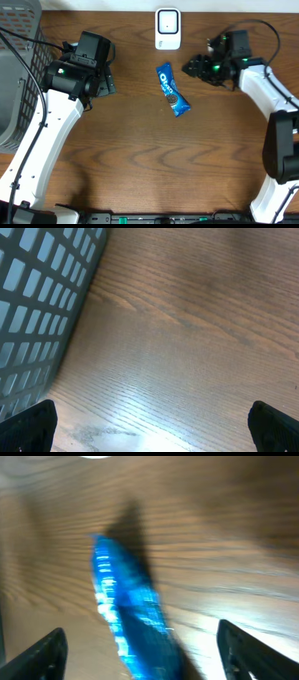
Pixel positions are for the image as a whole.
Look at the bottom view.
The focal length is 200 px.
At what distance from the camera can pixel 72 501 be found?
241 mm

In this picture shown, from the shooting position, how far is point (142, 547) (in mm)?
190

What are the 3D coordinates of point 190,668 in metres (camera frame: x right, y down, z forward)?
(0.035, 0.087, 0.176)

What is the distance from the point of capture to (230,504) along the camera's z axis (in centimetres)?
14.3

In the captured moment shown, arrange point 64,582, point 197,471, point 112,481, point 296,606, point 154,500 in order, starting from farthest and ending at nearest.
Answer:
1. point 64,582
2. point 112,481
3. point 154,500
4. point 197,471
5. point 296,606

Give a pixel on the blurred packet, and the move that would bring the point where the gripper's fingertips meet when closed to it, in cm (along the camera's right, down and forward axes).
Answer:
[124,611], offset (-1.4, 0.2, 7.3)

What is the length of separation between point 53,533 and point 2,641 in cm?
35.0

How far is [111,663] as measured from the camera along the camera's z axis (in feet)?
0.77

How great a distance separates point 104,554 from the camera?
175mm

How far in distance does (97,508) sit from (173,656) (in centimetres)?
16.7

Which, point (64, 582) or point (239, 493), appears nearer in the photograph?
point (239, 493)

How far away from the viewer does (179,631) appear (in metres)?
0.18

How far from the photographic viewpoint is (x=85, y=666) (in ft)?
0.88

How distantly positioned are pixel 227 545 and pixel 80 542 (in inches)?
6.67

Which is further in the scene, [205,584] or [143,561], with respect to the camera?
[143,561]

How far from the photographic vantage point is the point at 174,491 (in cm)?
16.5

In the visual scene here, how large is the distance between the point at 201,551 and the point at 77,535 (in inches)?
6.17

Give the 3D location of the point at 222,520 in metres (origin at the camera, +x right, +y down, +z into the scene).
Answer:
(0.051, -0.034, 0.147)
